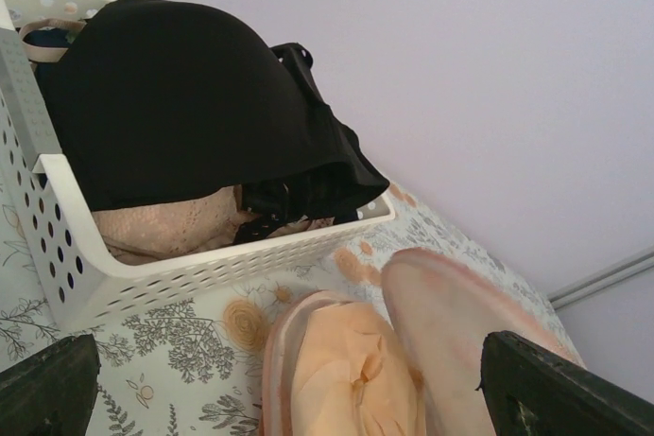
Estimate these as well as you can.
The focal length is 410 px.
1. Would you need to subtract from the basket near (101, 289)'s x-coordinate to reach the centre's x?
no
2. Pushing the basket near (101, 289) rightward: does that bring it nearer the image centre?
yes
